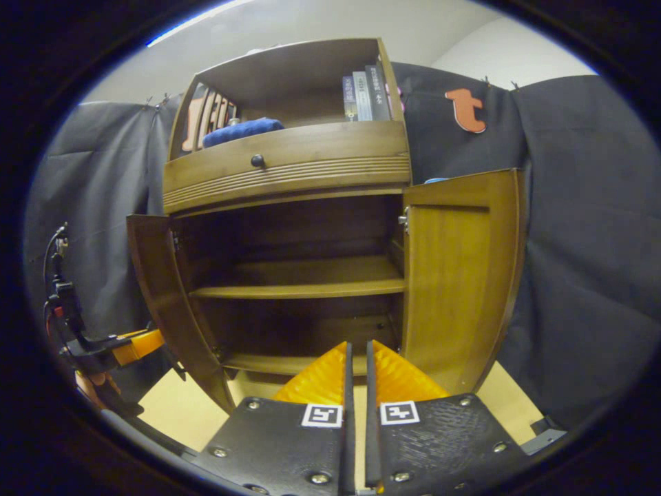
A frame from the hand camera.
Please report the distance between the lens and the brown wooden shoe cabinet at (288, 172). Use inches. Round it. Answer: 15 inches
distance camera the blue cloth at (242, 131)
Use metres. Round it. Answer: 0.38 metres
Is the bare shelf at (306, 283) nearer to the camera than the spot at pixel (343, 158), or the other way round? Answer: The spot at pixel (343, 158)
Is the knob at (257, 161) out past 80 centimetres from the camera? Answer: No
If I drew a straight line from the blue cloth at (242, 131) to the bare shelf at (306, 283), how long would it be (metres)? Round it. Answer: 0.41 metres
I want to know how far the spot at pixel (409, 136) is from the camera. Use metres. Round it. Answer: 0.74 metres
